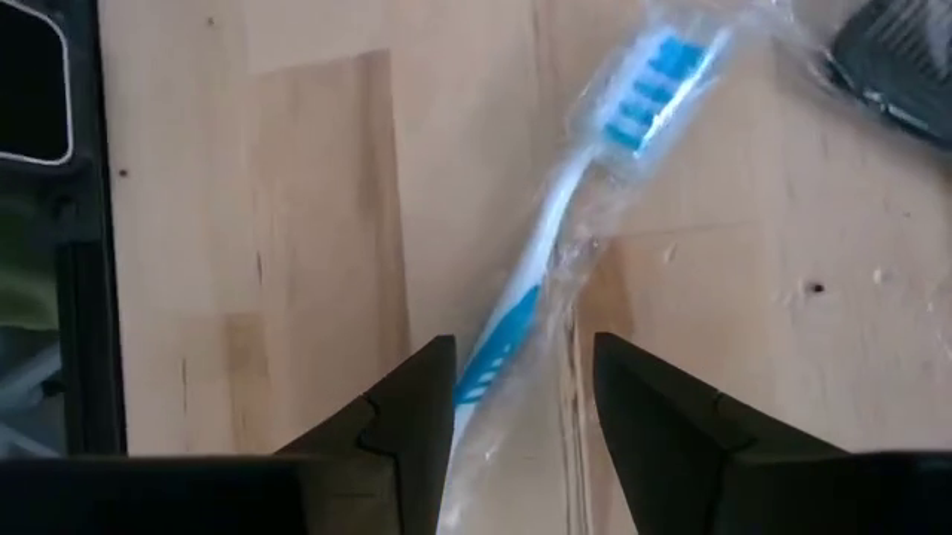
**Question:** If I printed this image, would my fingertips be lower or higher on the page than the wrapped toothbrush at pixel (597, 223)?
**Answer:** In the image, the fingertips appear lower than the wrapped toothbrush at pixel (597, 223).

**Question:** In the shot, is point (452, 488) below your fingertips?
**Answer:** Yes.

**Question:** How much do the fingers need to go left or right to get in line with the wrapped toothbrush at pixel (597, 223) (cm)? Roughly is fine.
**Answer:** 2 centimetres right, approximately.

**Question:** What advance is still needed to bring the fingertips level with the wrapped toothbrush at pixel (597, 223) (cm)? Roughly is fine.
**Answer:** The wrapped toothbrush at pixel (597, 223) is 2 centimetres ahead.

